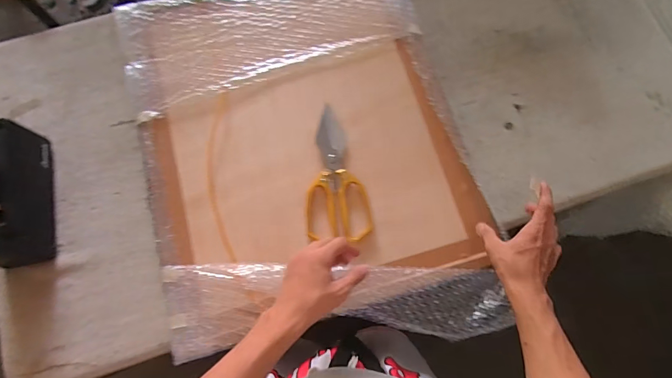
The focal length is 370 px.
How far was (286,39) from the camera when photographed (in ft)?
2.142

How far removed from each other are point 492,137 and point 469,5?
265 mm

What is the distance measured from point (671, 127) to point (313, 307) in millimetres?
690

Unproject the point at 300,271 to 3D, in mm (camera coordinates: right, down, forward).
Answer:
(-41, 94, 423)

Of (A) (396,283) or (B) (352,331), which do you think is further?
(B) (352,331)

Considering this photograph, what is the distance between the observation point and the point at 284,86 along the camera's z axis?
628 millimetres

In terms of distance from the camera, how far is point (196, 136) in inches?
23.85

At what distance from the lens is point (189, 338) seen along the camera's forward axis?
52.6cm

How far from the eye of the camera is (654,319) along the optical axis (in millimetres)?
1356

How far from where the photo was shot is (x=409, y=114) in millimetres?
620

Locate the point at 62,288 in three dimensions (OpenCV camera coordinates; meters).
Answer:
(-0.422, 0.153, 0.570)

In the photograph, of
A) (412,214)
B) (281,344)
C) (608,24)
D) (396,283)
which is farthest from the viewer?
(608,24)

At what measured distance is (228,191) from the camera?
23.25 inches

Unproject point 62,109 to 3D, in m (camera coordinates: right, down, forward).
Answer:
(-0.479, -0.140, 0.648)

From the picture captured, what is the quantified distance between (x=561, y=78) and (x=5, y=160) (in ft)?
2.974

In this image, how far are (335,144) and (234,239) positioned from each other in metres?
0.218

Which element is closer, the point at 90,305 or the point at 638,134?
the point at 90,305

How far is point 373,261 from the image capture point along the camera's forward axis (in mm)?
560

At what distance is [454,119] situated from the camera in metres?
0.629

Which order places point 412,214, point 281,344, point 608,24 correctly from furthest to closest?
point 608,24, point 412,214, point 281,344

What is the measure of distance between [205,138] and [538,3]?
661 mm

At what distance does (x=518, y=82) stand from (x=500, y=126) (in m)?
0.092
